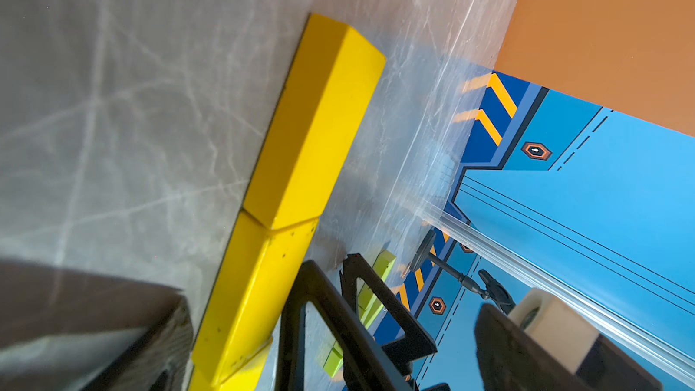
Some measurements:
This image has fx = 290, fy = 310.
**Question:** Tell me the distance from the camera to the yellow block at (x=338, y=63). Give it in centimeters. Answer in JSON.
**Answer:** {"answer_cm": 7.9}

**Question:** The yellow block at (x=338, y=63) — how long is it, in centimeters? Answer in JSON.
**Answer:** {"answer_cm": 5.9}

